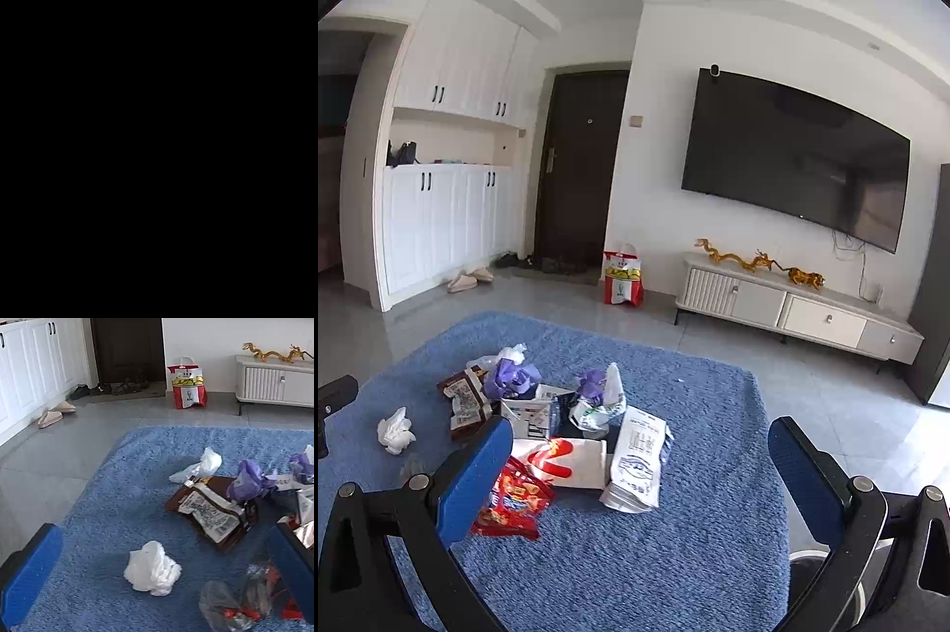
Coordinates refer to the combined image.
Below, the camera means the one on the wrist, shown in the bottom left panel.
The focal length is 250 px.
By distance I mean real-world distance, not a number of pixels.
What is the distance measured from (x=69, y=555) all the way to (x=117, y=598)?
0.090 m

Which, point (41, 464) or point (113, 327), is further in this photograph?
point (113, 327)

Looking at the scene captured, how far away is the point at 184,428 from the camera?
538mm

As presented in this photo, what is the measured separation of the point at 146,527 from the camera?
1.061 ft

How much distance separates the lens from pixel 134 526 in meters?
0.325

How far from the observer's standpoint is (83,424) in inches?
74.05

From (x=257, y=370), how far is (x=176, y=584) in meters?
1.601

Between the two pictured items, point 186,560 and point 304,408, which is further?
point 304,408

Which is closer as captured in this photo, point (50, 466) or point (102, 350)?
point (50, 466)

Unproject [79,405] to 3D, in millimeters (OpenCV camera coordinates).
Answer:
(-764, -667, 2244)

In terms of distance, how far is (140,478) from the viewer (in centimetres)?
41.2

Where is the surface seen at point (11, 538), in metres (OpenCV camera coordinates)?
(-0.684, 0.313, 0.986)

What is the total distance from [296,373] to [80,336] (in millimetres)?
2201

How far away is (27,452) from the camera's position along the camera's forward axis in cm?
160.3

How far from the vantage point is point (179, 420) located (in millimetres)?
1720

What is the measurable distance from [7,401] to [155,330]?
1.626m

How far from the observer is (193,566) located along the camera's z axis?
0.876 ft
